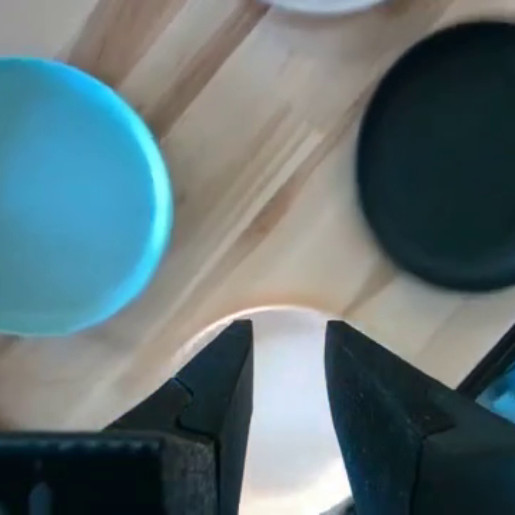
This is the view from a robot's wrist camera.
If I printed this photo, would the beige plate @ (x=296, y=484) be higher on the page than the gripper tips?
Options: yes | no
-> no
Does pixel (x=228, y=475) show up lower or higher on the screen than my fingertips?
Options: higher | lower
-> lower
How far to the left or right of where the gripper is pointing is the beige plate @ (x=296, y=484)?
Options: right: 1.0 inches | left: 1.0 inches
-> right: 1.0 inches
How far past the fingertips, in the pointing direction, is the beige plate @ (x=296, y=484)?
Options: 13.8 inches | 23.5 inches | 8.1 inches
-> 8.1 inches
